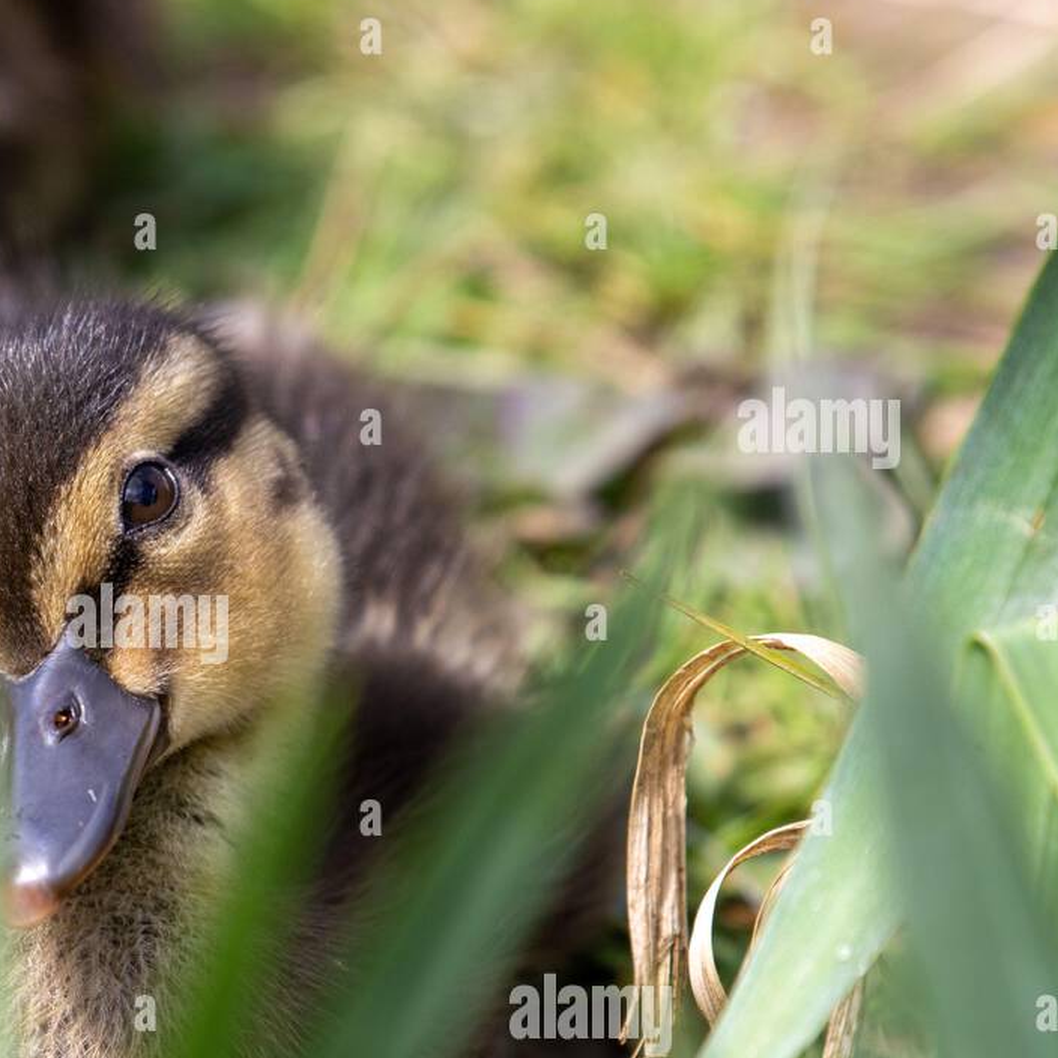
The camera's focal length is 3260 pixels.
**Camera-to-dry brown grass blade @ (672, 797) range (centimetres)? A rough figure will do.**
26 cm

